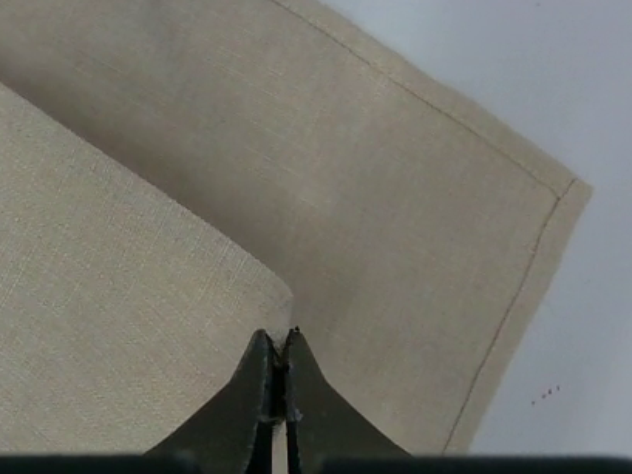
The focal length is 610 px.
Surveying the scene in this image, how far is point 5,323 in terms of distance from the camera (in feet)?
0.632

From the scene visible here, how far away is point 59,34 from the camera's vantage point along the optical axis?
0.638 ft

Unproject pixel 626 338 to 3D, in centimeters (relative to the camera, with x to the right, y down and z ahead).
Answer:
(13.2, 4.3, 26.1)

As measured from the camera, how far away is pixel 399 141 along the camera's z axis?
229mm

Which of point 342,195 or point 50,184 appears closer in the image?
point 50,184

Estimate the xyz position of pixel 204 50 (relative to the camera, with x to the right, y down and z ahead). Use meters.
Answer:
(-0.038, -0.064, 0.208)

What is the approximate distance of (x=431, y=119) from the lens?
23.2cm

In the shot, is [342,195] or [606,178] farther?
[606,178]

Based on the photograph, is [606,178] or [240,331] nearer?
[240,331]

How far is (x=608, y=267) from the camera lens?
0.842ft

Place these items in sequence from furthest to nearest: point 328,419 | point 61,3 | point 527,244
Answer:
point 527,244, point 61,3, point 328,419

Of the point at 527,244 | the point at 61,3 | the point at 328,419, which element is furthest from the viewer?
the point at 527,244

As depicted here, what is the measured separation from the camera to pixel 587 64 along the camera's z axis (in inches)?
9.89

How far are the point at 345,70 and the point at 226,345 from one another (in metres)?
0.107

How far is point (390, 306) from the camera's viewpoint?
22.9 cm

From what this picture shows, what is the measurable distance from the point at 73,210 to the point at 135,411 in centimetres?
7.1

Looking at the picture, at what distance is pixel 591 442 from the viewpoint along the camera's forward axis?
25.8cm

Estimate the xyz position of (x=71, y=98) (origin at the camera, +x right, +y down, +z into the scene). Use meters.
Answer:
(-0.081, -0.046, 0.196)

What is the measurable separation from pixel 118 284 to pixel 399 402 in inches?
4.47

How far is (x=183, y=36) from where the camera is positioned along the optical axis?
8.09 inches

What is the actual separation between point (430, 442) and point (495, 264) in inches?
2.92

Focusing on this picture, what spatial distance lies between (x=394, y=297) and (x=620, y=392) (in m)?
0.114

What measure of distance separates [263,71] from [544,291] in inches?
5.54
